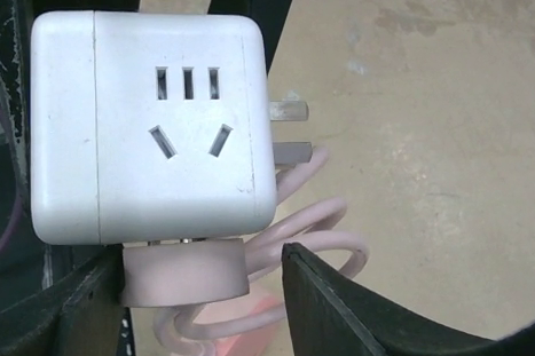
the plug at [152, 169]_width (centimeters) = 5.5
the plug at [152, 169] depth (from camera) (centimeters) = 11.4
